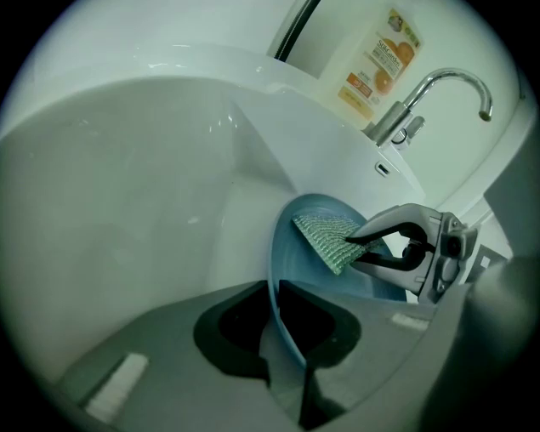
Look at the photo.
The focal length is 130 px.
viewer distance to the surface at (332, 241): 0.132 metres
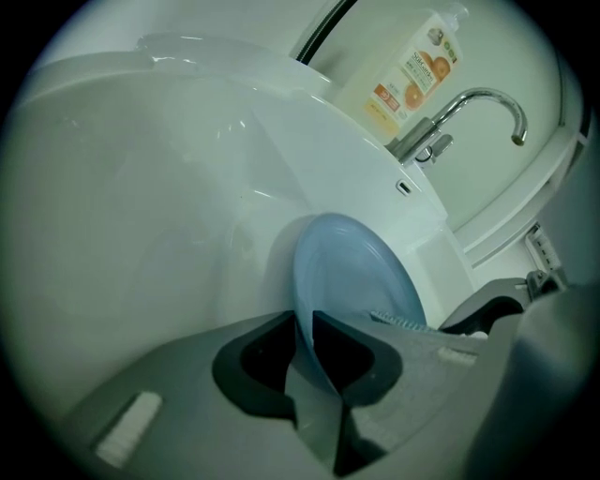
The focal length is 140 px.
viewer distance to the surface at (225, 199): 0.129 metres
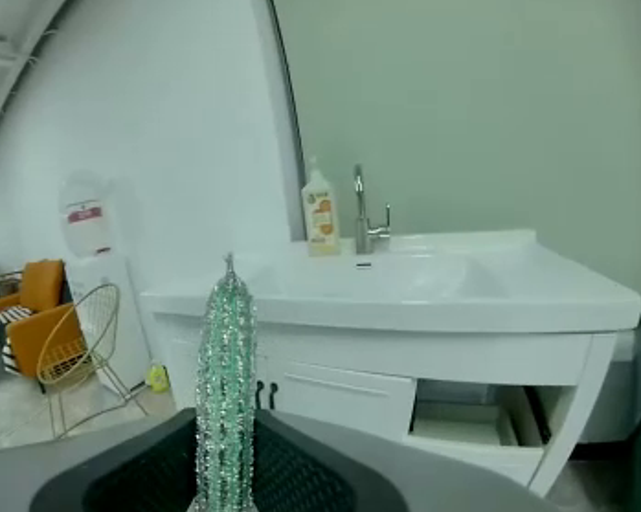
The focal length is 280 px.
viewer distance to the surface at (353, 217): 0.987 metres
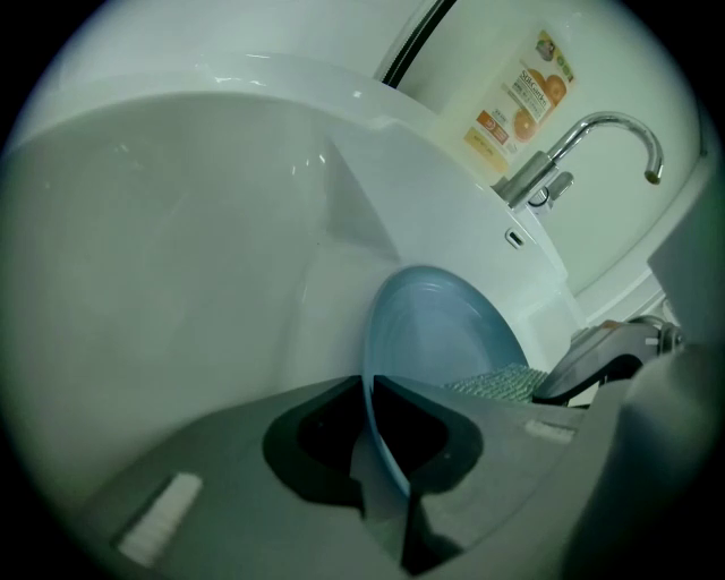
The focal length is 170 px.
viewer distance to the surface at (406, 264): 0.202 metres
